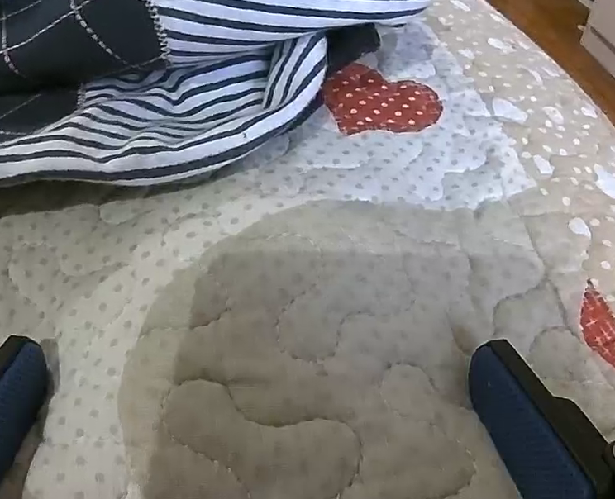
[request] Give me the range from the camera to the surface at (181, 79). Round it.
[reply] It's 16 centimetres away.
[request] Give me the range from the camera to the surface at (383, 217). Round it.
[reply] It's 14 centimetres away.
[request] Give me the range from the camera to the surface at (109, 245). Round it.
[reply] It's 12 centimetres away.
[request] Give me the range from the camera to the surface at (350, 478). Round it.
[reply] It's 9 centimetres away.
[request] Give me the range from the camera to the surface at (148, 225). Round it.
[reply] It's 13 centimetres away.
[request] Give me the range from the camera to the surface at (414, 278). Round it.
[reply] It's 13 centimetres away.
